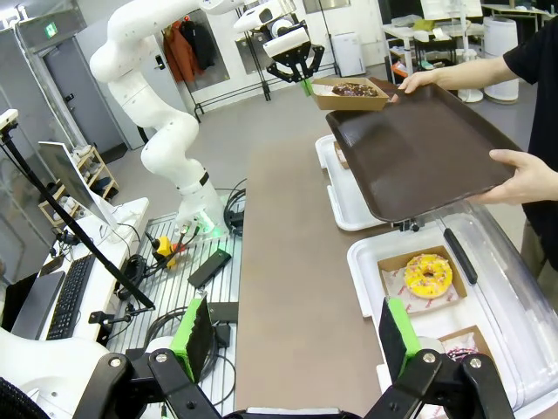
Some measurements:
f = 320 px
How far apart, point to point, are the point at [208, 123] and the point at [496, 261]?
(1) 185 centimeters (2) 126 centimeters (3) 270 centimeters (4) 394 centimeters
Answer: 4
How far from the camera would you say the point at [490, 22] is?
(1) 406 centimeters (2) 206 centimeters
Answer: 2
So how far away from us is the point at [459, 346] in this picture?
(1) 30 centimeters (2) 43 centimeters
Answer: 2
